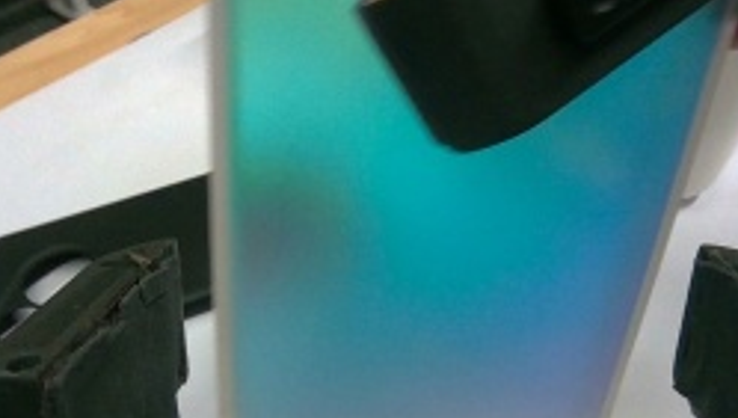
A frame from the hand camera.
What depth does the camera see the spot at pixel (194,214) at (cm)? 29.3 cm.
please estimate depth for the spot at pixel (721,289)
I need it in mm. 88 mm.
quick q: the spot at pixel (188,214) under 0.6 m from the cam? Yes.
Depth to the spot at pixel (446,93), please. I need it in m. 0.080 m.
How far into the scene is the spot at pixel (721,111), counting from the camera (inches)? 10.3 in.
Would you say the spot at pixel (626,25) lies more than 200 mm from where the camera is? No.
